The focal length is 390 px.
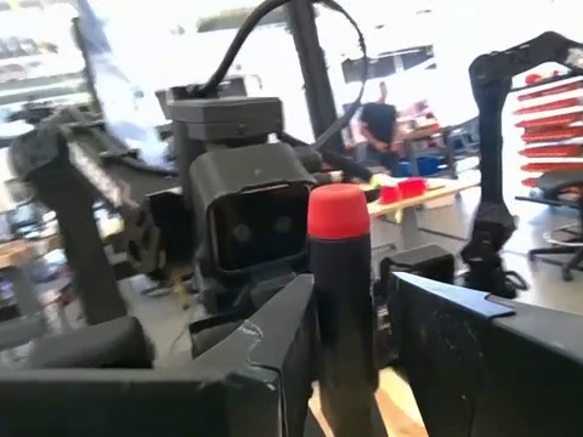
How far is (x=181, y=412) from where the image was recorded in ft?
0.120

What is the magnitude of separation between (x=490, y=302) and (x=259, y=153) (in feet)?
0.429

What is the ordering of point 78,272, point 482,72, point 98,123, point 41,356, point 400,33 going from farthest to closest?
point 400,33 > point 482,72 > point 78,272 > point 98,123 > point 41,356

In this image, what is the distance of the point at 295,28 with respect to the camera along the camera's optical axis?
533mm

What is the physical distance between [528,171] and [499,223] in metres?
3.343

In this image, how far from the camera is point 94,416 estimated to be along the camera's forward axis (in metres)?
0.038

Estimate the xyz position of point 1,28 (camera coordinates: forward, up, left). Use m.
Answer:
(3.784, 1.722, 2.613)

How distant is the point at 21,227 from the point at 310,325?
228.8 centimetres

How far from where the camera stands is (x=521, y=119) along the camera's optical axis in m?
3.503

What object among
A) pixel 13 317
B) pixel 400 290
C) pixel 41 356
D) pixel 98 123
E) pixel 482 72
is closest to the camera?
pixel 400 290

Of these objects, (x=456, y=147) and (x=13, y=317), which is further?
(x=456, y=147)

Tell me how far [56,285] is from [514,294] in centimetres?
198.7

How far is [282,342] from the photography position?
2.59 inches

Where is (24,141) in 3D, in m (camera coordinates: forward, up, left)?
(0.407, 0.076, 0.261)

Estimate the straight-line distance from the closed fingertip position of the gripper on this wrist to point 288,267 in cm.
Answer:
8.2

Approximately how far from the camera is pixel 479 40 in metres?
4.116

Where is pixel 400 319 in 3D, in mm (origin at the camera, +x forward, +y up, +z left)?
(101, -26, -28)

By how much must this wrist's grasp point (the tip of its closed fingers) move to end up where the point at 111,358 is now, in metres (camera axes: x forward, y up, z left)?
(0.040, -0.031, 0.085)

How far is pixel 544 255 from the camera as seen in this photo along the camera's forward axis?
2.567m

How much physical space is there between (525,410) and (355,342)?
54 millimetres

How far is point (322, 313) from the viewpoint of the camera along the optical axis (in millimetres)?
99

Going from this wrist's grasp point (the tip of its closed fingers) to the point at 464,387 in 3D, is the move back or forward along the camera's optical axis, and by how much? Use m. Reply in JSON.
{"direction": "back", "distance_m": 0.043}

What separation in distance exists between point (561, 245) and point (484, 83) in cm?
231.0

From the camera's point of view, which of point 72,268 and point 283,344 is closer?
point 283,344

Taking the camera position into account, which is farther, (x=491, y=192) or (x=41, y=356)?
(x=491, y=192)

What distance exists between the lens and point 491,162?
0.640 meters

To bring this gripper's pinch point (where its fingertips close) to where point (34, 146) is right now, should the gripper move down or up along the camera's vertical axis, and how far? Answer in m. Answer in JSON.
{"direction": "up", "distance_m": 0.090}
